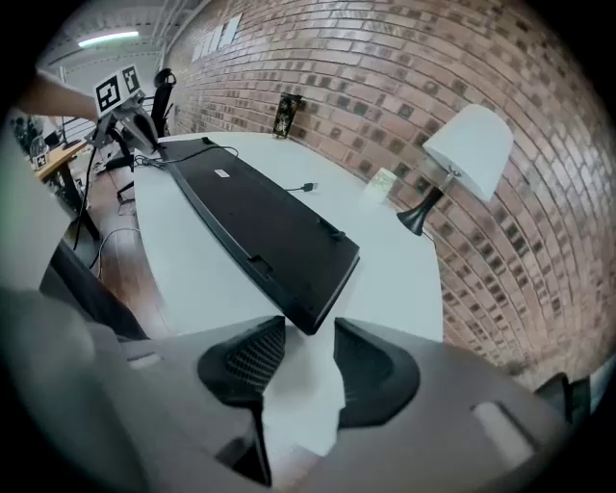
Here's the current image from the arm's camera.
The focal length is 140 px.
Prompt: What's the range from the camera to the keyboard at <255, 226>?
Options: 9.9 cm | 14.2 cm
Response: 14.2 cm

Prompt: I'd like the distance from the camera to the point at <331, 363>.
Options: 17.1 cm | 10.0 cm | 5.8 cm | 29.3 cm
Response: 10.0 cm

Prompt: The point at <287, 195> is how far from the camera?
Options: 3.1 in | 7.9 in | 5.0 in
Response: 7.9 in

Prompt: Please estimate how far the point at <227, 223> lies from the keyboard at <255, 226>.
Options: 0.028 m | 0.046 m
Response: 0.028 m

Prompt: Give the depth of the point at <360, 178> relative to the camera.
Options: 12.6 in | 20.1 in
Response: 20.1 in

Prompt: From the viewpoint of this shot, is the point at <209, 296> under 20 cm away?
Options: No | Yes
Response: Yes

